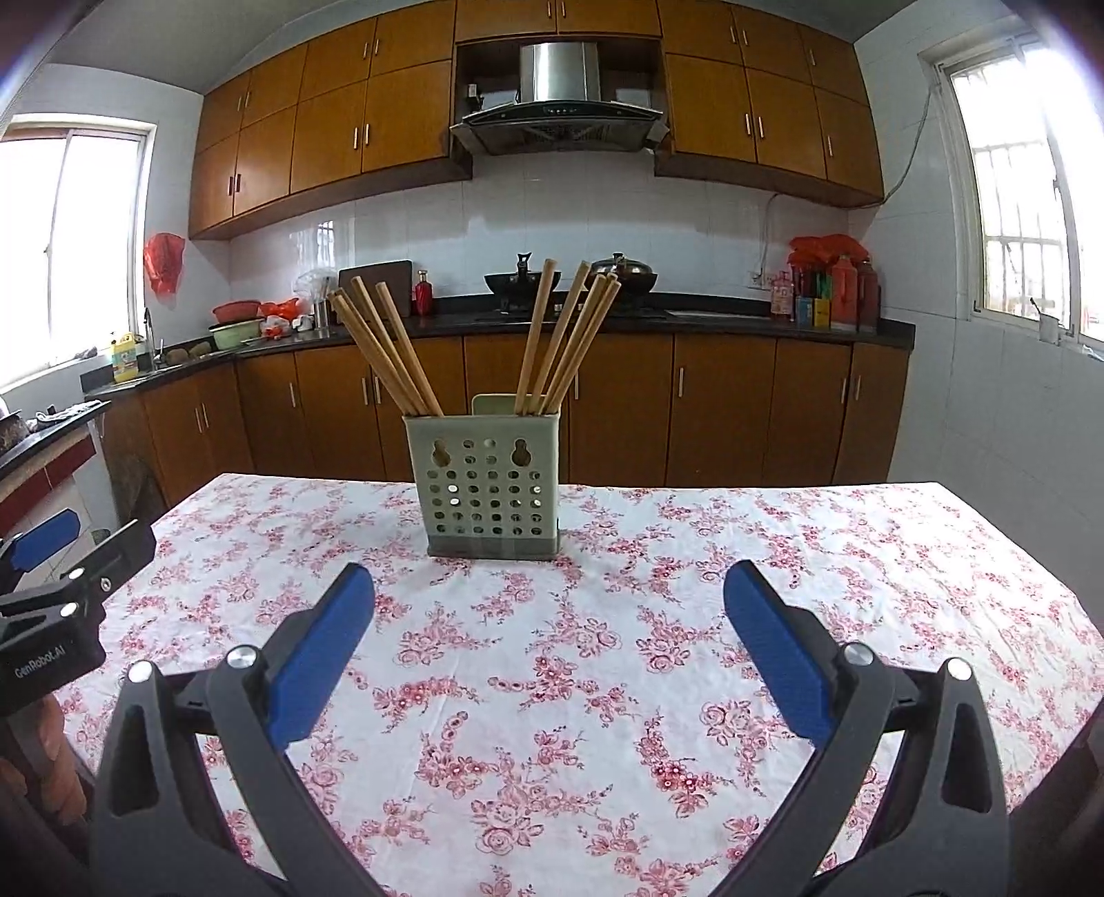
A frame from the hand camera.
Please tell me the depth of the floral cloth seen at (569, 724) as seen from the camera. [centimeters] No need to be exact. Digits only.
22
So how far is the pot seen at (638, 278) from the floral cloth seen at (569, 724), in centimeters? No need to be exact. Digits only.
158
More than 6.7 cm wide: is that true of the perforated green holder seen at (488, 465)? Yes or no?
Yes
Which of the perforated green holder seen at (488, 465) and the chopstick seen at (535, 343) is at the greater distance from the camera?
perforated green holder
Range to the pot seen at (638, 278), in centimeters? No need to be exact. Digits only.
152
